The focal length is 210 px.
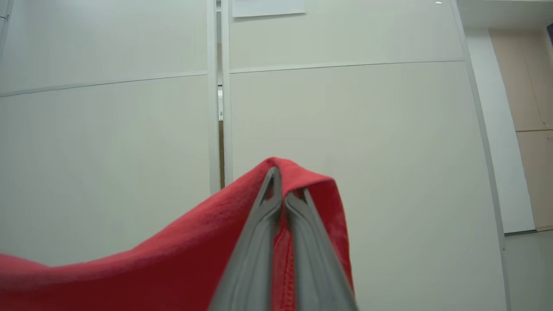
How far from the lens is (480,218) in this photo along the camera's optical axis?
28.38 inches

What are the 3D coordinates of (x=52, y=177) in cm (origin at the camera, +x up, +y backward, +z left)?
(-9.8, -77.5, 86.4)

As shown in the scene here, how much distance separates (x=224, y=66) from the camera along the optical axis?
81.9 cm

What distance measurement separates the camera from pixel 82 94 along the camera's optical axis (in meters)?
0.821

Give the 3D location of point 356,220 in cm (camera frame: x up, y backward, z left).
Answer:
(-24.0, -74.2, -28.1)

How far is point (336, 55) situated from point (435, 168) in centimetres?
55.1

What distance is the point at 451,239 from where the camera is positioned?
28.35 inches

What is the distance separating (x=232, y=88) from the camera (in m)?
0.806

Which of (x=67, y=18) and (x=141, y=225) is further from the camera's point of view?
(x=67, y=18)

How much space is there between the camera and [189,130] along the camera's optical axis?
0.783m

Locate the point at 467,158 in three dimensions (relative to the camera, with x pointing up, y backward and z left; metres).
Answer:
(-0.022, -0.746, -0.692)

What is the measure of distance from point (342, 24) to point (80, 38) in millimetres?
1103

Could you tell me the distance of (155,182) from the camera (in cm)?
76.1

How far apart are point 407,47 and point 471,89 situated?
287 mm

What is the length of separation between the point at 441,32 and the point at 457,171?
1.815ft

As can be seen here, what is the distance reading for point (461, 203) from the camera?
0.731m

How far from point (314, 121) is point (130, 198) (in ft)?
2.383

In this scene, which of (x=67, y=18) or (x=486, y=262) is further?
(x=67, y=18)

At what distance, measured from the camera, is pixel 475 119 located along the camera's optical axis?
76.3 cm

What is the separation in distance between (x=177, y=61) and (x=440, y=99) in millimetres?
1015

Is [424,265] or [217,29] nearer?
[424,265]
